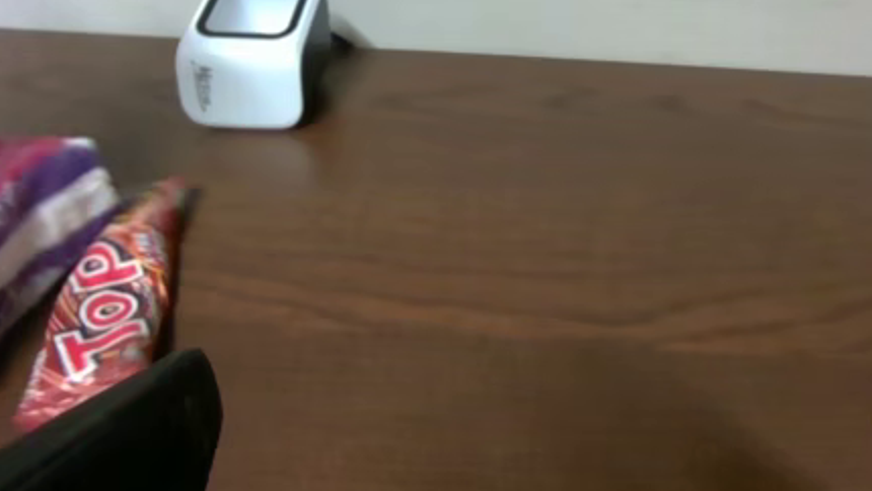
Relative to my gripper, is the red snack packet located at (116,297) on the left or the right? Left!
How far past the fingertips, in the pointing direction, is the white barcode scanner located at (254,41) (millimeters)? Something like 376 mm.
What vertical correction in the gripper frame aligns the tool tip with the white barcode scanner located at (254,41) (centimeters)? Shift 4.2 cm down.
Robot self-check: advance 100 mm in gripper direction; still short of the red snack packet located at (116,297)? Yes.
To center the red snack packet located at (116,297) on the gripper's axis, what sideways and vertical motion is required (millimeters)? The gripper should go 196 mm left and 112 mm down.
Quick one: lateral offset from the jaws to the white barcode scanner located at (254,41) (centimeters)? Looks like 19.8 cm left.
